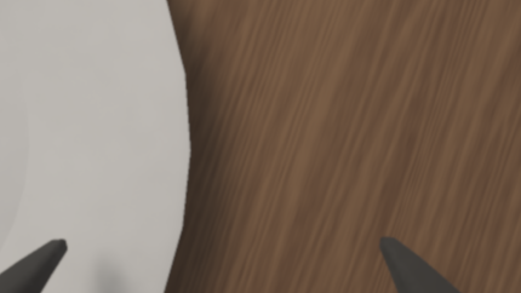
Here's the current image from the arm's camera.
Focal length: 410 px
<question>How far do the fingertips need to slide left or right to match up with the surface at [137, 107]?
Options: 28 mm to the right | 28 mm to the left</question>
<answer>28 mm to the left</answer>
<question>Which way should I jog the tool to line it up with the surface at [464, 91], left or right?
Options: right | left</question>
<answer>right</answer>
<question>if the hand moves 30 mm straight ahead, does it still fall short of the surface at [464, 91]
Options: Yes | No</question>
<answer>Yes</answer>
